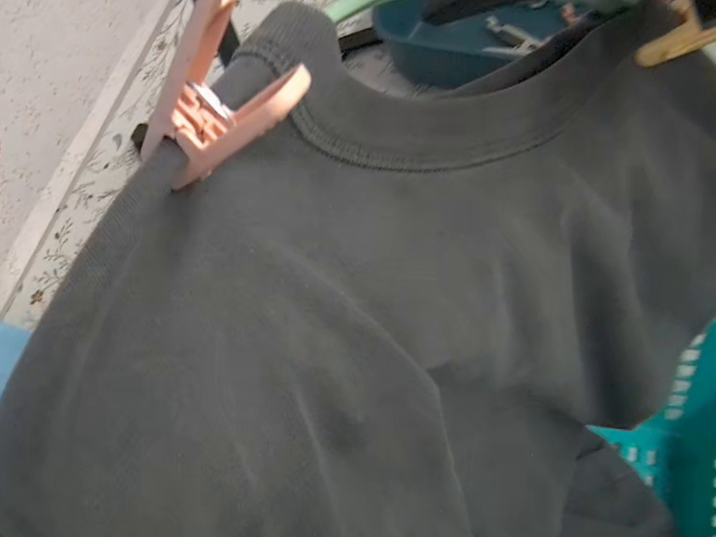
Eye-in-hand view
Find the real distance, not the image one, between the spot at (448,396) and the spot at (596,93). (in cm) -> 11.4
Find the real distance, not the image one, between the spot at (151,257) and the spot at (123,129). (in cm) -> 66.9
Find the real distance, not the image one, between the spot at (271,265) and the spot at (94,448). (in cm) -> 6.7
